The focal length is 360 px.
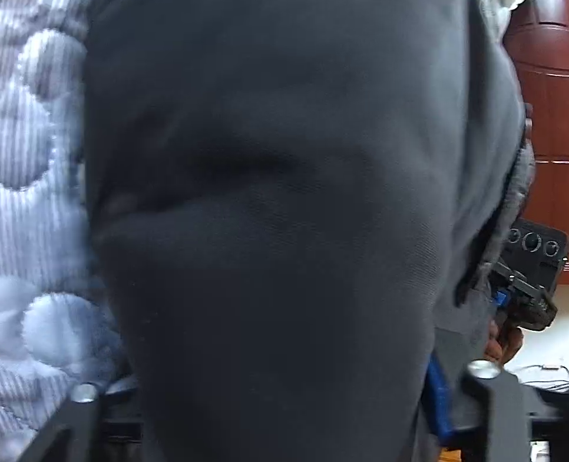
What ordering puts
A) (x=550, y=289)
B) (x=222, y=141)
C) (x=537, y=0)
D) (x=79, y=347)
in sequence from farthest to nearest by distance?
(x=537, y=0) > (x=550, y=289) > (x=79, y=347) > (x=222, y=141)

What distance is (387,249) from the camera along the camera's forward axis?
2.57 inches

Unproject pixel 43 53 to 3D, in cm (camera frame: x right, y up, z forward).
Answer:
(-6.1, 4.1, 6.6)

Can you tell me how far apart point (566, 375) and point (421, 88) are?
169.3 cm

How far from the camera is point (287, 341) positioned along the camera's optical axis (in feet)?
0.205

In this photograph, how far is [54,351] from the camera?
74 mm

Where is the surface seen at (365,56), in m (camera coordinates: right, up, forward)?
(0.014, 0.032, 0.060)

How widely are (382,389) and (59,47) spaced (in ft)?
0.358

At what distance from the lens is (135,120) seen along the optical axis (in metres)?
0.064

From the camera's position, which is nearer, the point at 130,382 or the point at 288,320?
the point at 288,320

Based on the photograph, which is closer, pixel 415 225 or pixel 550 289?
pixel 415 225

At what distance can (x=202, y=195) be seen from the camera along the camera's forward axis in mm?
62

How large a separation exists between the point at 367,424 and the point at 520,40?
150.7 centimetres

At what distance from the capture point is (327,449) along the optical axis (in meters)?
0.066

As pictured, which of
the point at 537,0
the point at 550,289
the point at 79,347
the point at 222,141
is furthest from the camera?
the point at 537,0

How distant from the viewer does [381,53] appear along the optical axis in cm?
6.1

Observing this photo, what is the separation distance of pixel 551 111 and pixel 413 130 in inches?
55.17

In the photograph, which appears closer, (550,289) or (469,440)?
(469,440)

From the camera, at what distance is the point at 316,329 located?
63mm

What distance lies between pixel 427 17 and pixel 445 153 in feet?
0.103

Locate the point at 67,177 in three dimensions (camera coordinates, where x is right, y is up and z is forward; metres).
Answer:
(-0.053, 0.012, 0.077)

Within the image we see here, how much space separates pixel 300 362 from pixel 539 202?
4.484 feet

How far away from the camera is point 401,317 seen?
2.68 inches
